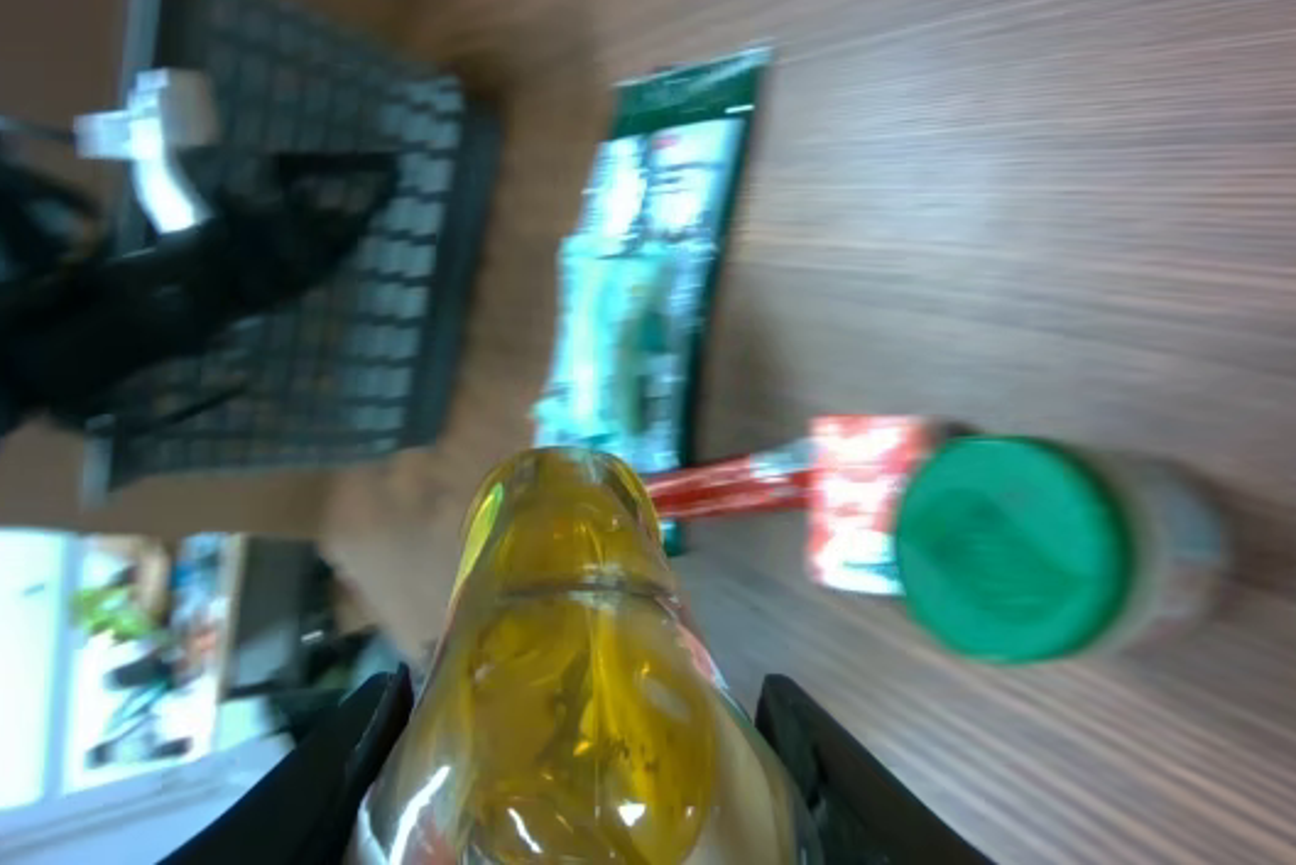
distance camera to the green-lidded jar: 20.9 cm
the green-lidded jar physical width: 5.6 cm
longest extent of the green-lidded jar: 10.2 cm
